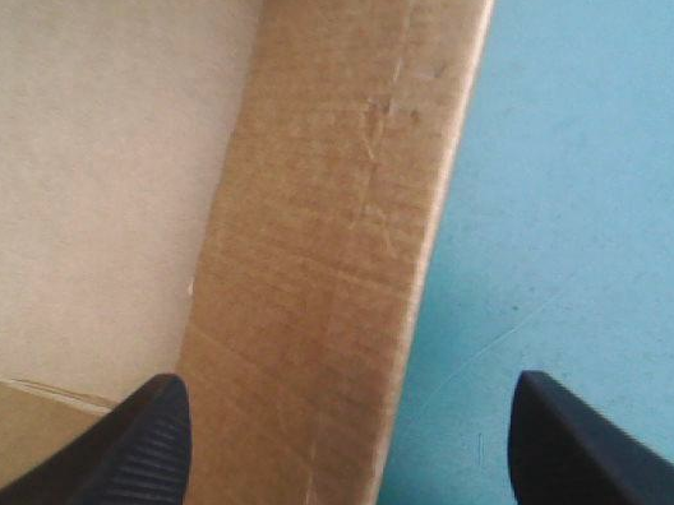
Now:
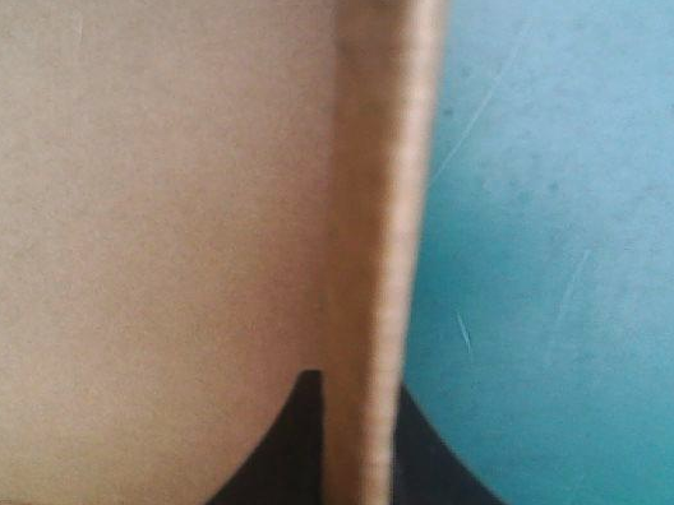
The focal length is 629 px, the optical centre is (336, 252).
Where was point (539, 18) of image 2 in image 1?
[583, 276]
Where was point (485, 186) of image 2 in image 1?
[523, 360]
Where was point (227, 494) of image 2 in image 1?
on the gripper
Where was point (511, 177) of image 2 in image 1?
[540, 360]
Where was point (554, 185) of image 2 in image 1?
[564, 374]
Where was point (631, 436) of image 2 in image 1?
out of view
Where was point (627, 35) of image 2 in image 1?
[629, 303]
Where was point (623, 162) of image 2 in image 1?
[608, 375]
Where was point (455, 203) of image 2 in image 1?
[502, 363]
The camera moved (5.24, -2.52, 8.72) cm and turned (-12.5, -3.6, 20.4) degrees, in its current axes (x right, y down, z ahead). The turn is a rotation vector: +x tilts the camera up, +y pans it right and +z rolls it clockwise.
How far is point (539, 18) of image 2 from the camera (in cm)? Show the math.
In image 1: (583, 276)
Lens distortion: small
Without the rotation = (583, 276) rotated by (12.5, 3.6, -20.4) degrees = (605, 38)
Shift in x = 605 − 539 = 66 px
Pixels from centre = 605 − 336 = 269 px
Depth = (focal length × move right − pixels from centre × move ahead) ÷ shift = (629 × 5.24 − 269 × 8.72) ÷ 66 = (3295.96 − 2345.68) ÷ 66 = 950.28 ÷ 66 = 14.4 cm
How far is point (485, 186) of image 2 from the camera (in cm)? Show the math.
In image 1: (523, 360)
Lens distortion: small
Without the rotation = (523, 360) rotated by (12.5, 3.6, -20.4) degrees = (568, 145)
Shift in x = 568 − 485 = 83 px
Pixels from centre = 568 − 336 = 232 px
Depth = (focal length × move right − pixels from centre × move ahead) ÷ shift = (629 × 5.24 − 232 × 8.72) ÷ 83 = (3295.96 − 2023.04) ÷ 83 = 1272.92 ÷ 83 = 15.3 cm
